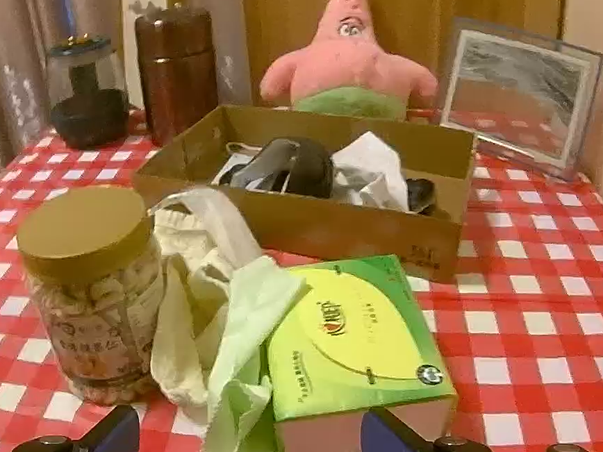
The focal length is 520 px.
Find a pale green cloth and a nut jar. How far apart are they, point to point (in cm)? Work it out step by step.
Pale green cloth: at (251, 339), depth ≈ 30.3 cm
Nut jar: at (95, 291), depth ≈ 31.9 cm
Offset across the image ≈ 10.3 cm
Depth offset = 31.9 - 30.3 = 1.6 cm
Straight-line distance = √(offset across the image² + depth offset²) = √(10.3² + 1.6²) = 10.4 cm
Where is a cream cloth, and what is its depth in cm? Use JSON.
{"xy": [192, 298], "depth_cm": 40.4}
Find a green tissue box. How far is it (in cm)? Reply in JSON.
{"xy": [356, 339], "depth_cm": 28.7}
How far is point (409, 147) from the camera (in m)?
0.590
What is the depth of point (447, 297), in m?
0.431
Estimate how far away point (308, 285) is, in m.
0.332
